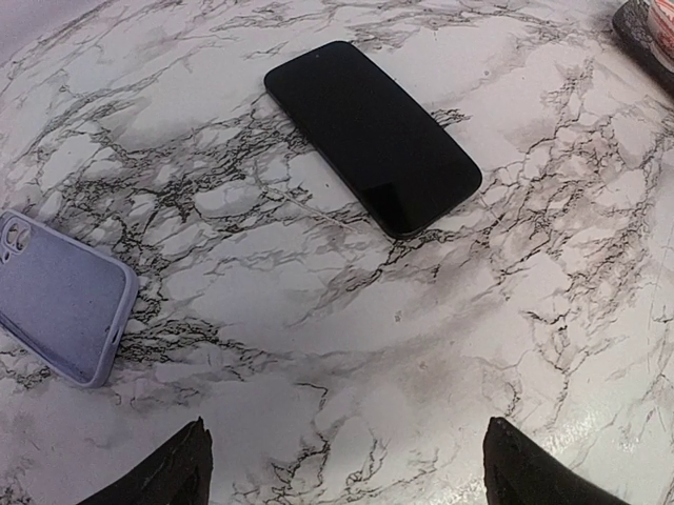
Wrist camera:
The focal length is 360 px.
### I want a half-size crop that excludes the part of the pale purple case at (58, 295). Which half do I discard, left or right? Return JSON.
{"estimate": "left"}

### Should a person facing the camera turn left to look at the pale purple case at (58, 295)? Return JSON.
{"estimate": "no"}

